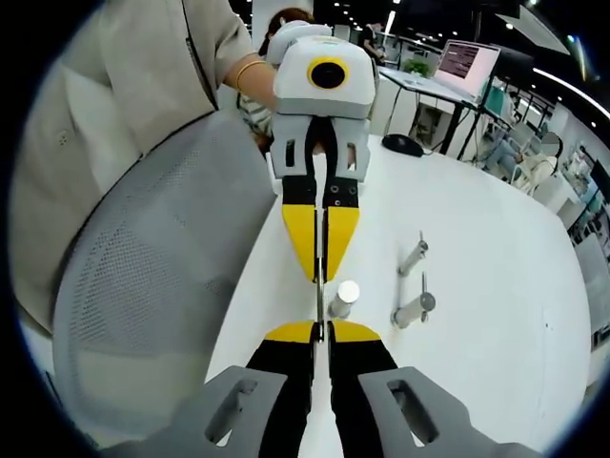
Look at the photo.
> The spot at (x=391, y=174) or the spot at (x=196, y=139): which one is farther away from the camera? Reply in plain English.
From the camera's viewpoint, the farther of the spot at (x=391, y=174) and the spot at (x=196, y=139) is the spot at (x=391, y=174).
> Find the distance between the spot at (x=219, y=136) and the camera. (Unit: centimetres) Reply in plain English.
Along the camera's viewing axis, the spot at (x=219, y=136) is 22.7 centimetres out.
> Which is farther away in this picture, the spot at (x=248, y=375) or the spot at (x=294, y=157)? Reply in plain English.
Of the spot at (x=248, y=375) and the spot at (x=294, y=157), the one farther from the camera is the spot at (x=294, y=157).
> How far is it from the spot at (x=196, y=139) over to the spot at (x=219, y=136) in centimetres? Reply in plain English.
The real-world distance between the spot at (x=196, y=139) and the spot at (x=219, y=136) is approximately 3.6 centimetres.
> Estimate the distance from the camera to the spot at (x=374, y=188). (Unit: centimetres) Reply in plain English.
Along the camera's viewing axis, the spot at (x=374, y=188) is 34.6 centimetres out.
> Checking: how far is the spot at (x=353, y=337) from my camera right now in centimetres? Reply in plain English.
From the viewpoint of this photo, the spot at (x=353, y=337) is 8.7 centimetres away.
